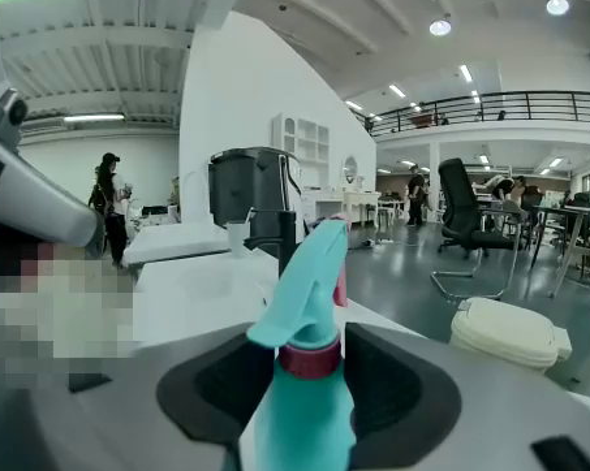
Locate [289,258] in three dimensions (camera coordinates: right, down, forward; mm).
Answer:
(-12, 51, 436)

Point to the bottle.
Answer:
(300, 411)

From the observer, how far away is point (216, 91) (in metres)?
1.522

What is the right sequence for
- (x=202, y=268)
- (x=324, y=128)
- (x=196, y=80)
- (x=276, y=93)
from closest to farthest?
(x=202, y=268)
(x=196, y=80)
(x=276, y=93)
(x=324, y=128)

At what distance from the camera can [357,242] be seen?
8.784ft

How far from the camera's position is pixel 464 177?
964 millimetres

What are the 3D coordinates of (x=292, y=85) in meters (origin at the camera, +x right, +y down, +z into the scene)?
(-0.083, -2.343, 2.623)

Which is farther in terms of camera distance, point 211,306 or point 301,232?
point 301,232

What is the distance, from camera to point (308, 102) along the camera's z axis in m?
2.855

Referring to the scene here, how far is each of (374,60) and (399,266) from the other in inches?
264.52

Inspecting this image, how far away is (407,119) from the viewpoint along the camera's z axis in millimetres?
4946

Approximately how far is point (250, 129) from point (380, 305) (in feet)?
8.251

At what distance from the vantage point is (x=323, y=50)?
4.654 meters

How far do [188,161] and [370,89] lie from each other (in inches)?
253.20

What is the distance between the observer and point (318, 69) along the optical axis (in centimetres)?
524.6

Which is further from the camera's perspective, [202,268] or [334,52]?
[334,52]

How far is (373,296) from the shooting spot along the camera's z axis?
1298 mm

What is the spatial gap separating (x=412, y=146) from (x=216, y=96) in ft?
17.549
